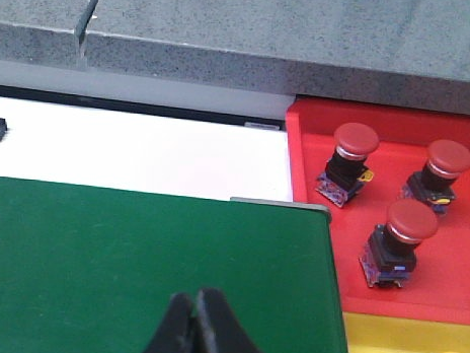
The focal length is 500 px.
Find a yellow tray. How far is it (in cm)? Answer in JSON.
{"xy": [393, 350], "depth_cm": 38.3}
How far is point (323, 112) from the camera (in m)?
0.524
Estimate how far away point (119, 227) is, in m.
0.356
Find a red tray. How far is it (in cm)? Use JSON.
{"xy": [463, 282], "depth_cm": 43.0}
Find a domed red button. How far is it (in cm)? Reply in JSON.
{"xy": [411, 218], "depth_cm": 37.3}
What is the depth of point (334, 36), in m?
0.510
